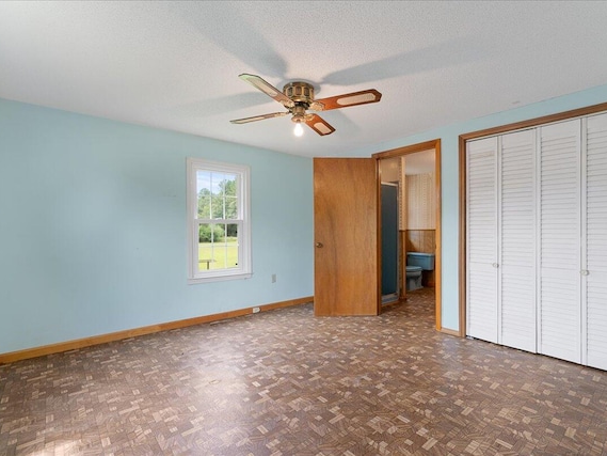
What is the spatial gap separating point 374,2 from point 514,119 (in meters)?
2.17

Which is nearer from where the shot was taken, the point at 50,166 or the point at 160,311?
the point at 50,166

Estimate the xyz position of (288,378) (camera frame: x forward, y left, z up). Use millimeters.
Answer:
(2512, 115, -1195)

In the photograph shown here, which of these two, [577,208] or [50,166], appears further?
[50,166]

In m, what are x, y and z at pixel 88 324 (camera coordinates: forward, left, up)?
(3.31, 2.21, -0.99)

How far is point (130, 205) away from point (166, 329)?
4.92ft

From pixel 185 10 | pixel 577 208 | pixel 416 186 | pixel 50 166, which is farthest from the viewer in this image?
pixel 416 186

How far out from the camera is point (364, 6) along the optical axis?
1648mm

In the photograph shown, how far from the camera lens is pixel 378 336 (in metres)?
3.44

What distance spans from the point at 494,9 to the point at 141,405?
3.22m

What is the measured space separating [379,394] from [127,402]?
176 cm

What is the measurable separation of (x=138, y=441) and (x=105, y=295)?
2.03 meters

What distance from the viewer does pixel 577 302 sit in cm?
262

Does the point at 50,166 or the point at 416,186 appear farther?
the point at 416,186

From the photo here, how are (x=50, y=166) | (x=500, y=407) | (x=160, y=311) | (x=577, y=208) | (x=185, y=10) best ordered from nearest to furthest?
1. (x=185, y=10)
2. (x=500, y=407)
3. (x=577, y=208)
4. (x=50, y=166)
5. (x=160, y=311)

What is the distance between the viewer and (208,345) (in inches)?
130

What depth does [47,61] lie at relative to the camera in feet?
7.36

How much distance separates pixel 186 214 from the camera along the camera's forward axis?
396 cm

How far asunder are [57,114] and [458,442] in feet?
13.9

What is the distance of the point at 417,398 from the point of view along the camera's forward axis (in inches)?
85.1

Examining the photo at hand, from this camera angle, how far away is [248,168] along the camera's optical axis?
452 centimetres

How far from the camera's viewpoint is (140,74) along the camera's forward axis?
2403 millimetres

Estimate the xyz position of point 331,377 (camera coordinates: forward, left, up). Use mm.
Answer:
(2514, -224, -1192)
